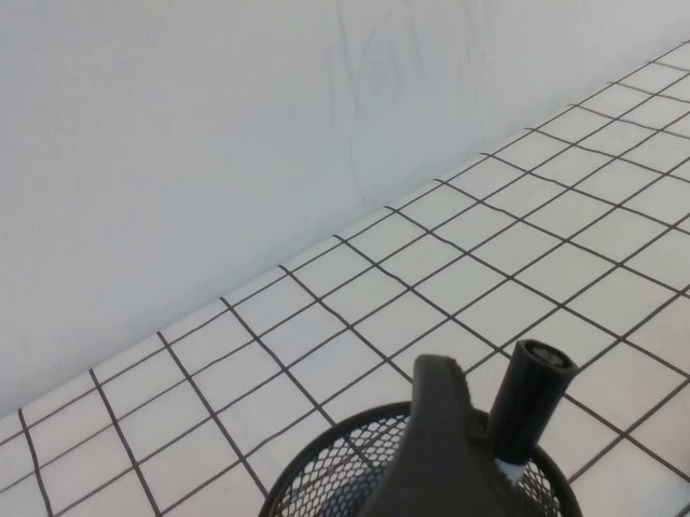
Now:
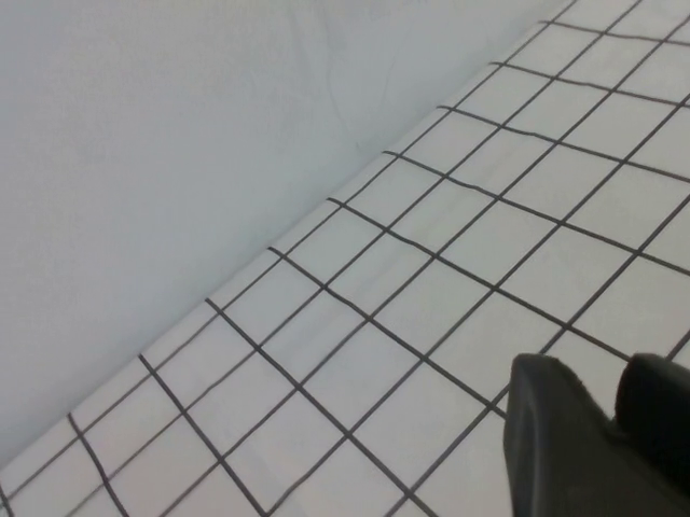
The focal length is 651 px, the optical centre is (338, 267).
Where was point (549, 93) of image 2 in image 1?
[522, 182]
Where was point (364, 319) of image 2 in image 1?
[346, 327]
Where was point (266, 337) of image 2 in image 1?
[265, 331]
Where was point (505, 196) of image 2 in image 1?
[472, 252]
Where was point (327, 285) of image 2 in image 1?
[320, 299]
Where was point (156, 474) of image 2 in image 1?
[159, 420]
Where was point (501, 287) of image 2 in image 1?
[456, 316]
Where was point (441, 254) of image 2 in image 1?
[415, 288]
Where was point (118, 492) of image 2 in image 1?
[124, 431]
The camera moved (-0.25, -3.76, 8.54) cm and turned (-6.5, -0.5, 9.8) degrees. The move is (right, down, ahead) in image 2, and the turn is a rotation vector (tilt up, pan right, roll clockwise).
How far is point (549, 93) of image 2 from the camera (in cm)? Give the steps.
Same point in image 1: (522, 182)
Lens distortion: small
Without the rotation = (522, 182) rotated by (6.5, 0.5, -9.8) degrees = (509, 74)
Parallax in x = 509 - 549 = -40 px
Pixels from centre = 509 - 338 = 171 px
Depth = (focal length × move right - pixels from centre × move ahead) / parallax = (651 × (-0.25) - 171 × 8.54) / (-40) = (-162.75 - 1460.34) / (-40) = -1623.09 / (-40) = 40.6 cm
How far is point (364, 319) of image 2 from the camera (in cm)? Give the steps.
Same point in image 1: (346, 327)
Lens distortion: small
Without the rotation = (346, 327) rotated by (6.5, 0.5, -9.8) degrees = (355, 251)
Parallax in y = 251 - 319 = -68 px
Pixels from centre = 251 - 267 = -16 px
Depth = (focal length × move down - pixels from centre × move ahead) / parallax = (651 × (-3.76) - (-16) × 8.54) / (-68) = (-2447.76 - (-136.64)) / (-68) = -2311.12 / (-68) = 34.0 cm
